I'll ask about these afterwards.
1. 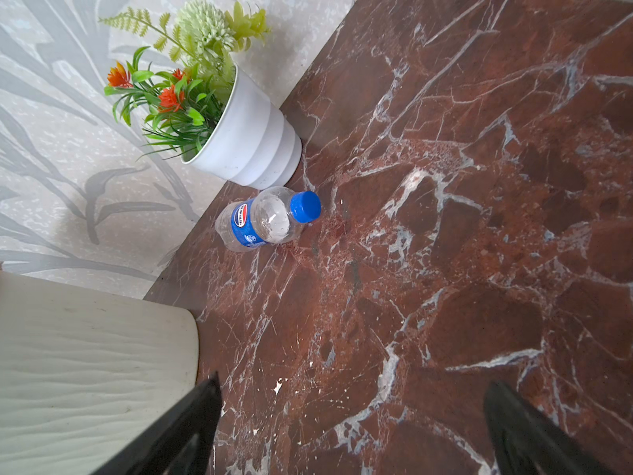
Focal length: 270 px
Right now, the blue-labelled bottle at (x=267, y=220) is 228 millimetres from the gripper tips.
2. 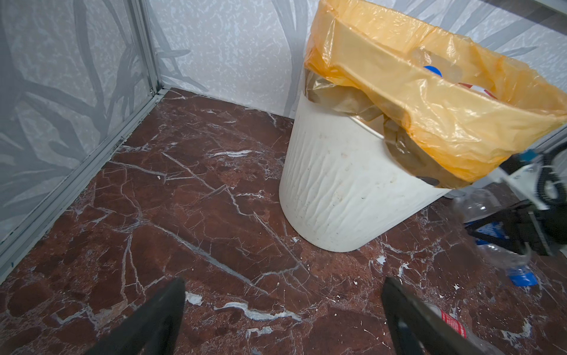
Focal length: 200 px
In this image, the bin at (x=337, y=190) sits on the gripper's right.
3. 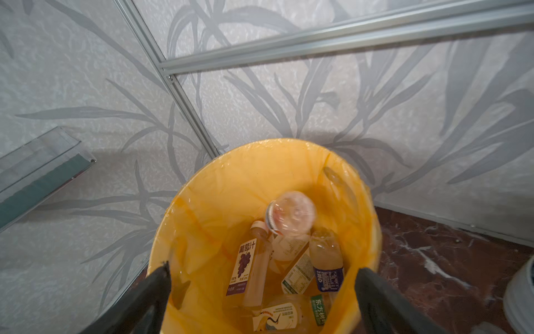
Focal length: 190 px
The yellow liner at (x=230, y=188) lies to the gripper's left.
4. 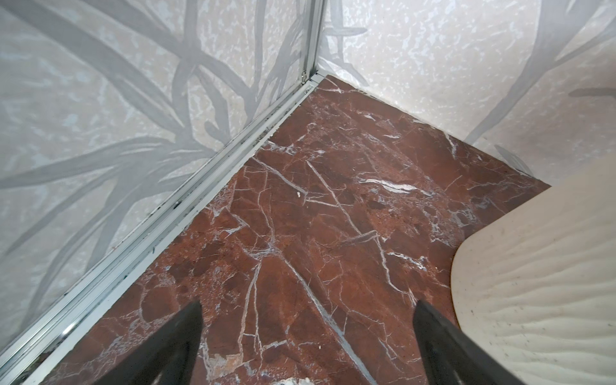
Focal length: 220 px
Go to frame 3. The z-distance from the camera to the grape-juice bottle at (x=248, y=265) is 323 millimetres.
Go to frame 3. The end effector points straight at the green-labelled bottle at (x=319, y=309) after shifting 99 millimetres to the right and 239 millimetres down.
